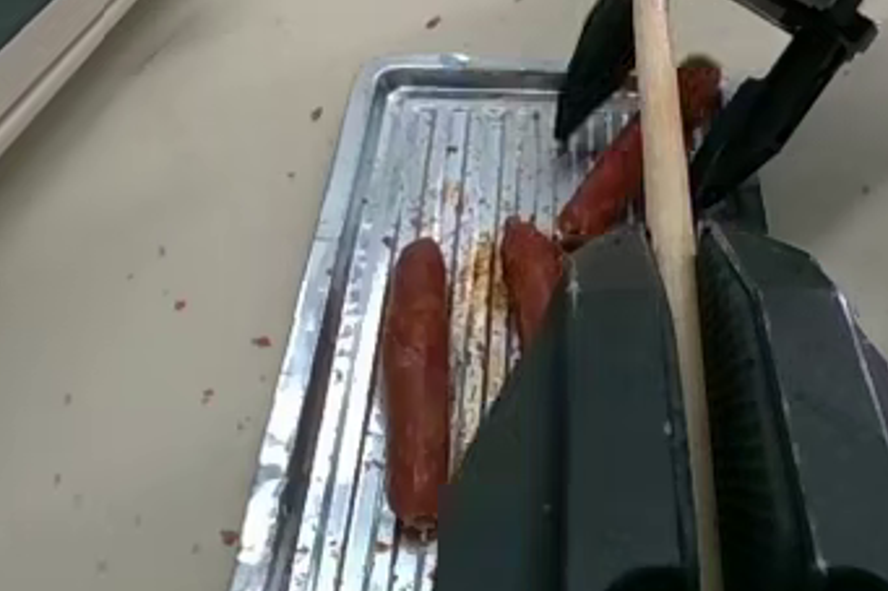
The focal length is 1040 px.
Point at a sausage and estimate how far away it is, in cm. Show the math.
Pixel: (415, 311)
Endpoints: (384, 384), (449, 384)
Size in pixels = 449 − 384 = 65 px
Real size ≈ 1.7 cm
Distance = focal length × real size / size in pixels = 1040 × 1.7 / 65 = 27.2 cm
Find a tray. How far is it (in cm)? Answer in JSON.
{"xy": [444, 141], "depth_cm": 36.4}
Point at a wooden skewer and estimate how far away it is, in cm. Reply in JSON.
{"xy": [652, 48], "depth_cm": 13.9}
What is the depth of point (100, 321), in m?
0.314
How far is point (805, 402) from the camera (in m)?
0.068
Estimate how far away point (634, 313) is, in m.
0.076
